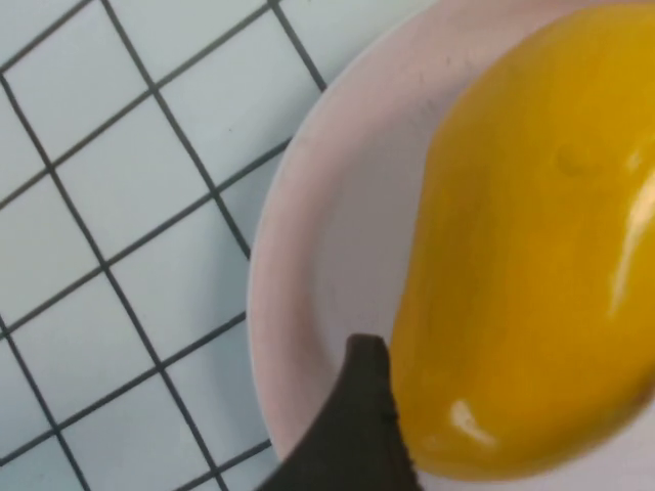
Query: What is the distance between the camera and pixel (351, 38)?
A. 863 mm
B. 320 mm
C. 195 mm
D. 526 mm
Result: C. 195 mm
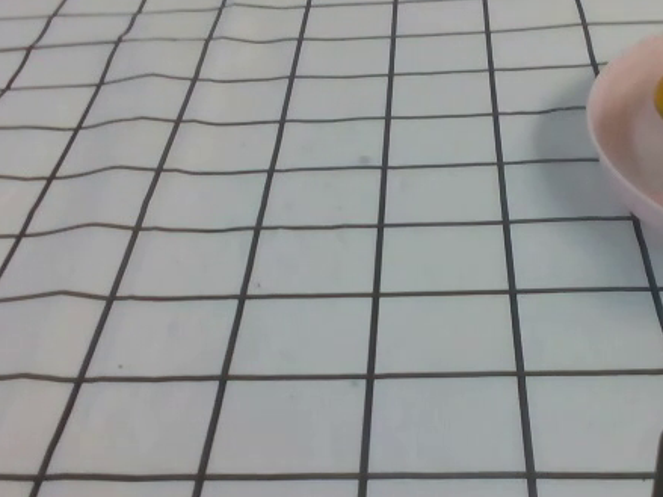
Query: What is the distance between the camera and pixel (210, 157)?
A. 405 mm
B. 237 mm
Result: A. 405 mm
